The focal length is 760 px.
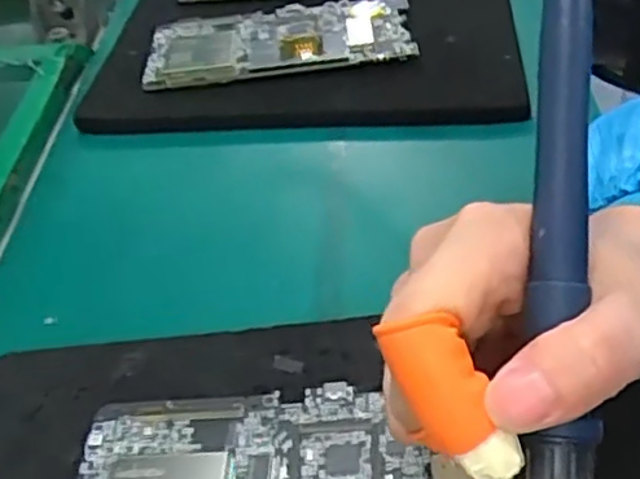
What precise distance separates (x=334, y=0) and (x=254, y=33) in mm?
57

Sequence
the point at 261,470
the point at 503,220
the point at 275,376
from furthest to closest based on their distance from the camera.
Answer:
the point at 275,376
the point at 261,470
the point at 503,220

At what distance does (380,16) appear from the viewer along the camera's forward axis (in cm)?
45.5

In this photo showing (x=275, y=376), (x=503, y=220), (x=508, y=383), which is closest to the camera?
(x=508, y=383)

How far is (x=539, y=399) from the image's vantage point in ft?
0.56

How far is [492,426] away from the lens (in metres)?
0.17

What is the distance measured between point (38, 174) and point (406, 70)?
0.20 meters

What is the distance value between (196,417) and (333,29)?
0.27 metres

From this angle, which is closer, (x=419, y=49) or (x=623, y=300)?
(x=623, y=300)

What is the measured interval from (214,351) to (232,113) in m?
0.16

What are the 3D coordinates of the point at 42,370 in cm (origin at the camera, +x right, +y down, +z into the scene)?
(-10.7, 5.1, 30.5)

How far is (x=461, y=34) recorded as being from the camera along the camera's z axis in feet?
1.45

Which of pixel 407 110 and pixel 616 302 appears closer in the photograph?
pixel 616 302

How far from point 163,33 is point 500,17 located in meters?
0.20

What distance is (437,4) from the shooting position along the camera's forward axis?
1.490 feet

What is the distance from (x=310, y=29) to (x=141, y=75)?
4.01 inches

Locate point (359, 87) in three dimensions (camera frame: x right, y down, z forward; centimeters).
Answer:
(2.2, -8.3, 41.2)

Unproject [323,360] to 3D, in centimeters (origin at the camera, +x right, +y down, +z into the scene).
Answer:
(0.2, 4.6, 29.2)

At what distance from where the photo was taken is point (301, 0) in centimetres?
48.6

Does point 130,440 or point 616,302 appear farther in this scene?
point 130,440

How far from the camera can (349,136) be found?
0.41 metres

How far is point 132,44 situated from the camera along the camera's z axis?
48.3 cm

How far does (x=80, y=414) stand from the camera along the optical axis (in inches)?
11.22
